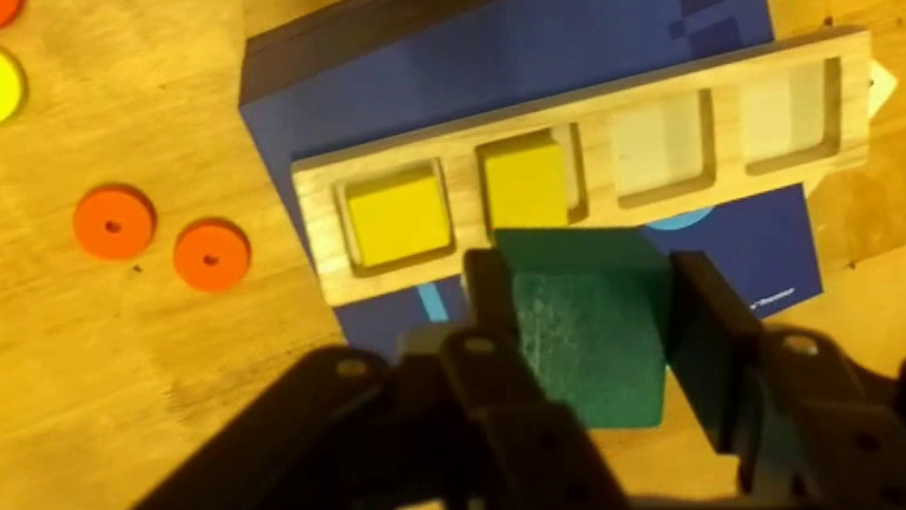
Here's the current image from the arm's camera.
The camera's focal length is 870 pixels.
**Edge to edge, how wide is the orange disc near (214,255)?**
3.7 centimetres

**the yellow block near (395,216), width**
3.3 centimetres

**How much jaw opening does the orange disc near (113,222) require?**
3.7 centimetres

